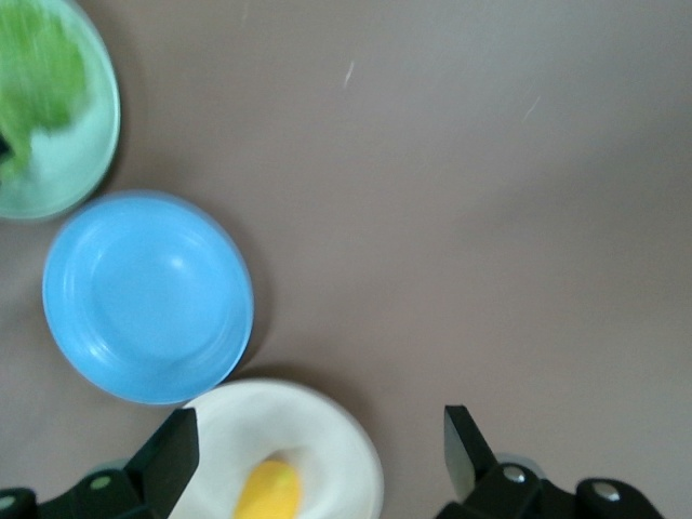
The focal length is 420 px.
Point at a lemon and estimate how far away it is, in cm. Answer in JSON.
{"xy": [270, 496], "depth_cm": 38.0}
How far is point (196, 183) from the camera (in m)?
0.381
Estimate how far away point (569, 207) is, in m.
0.367
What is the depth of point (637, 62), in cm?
34.1
